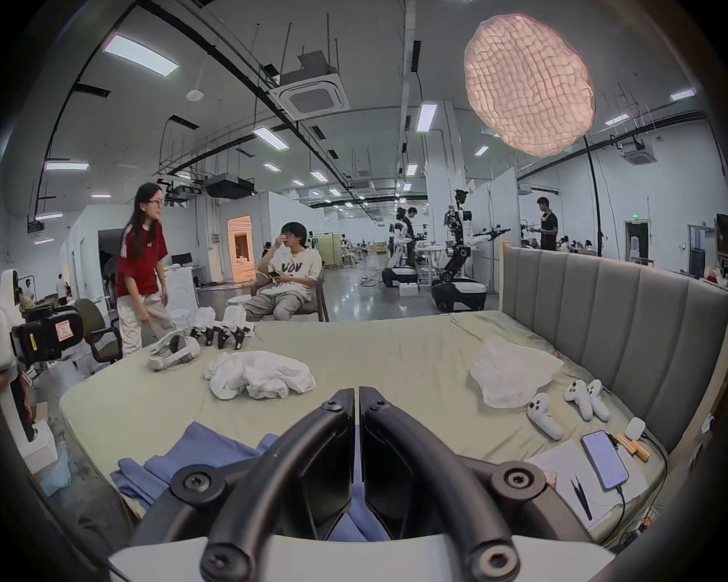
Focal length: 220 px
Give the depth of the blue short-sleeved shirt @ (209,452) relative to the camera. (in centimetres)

33.0 cm

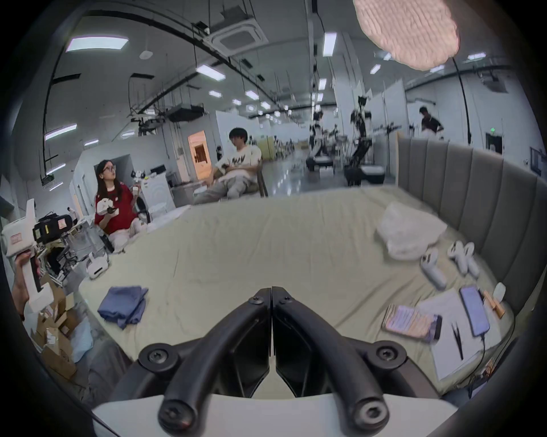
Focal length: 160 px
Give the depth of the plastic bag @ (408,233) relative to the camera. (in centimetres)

41.1 cm

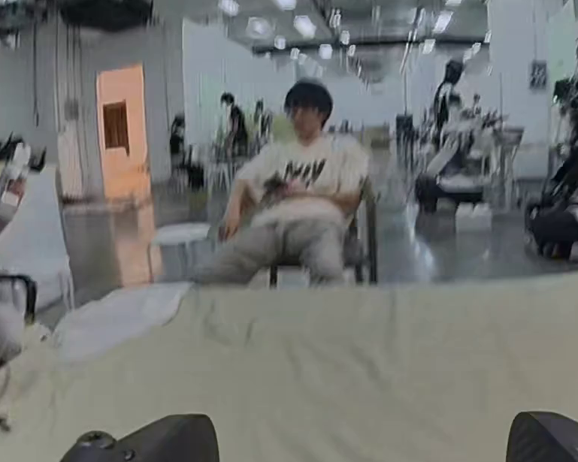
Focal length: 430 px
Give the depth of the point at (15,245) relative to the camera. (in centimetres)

216.8 cm

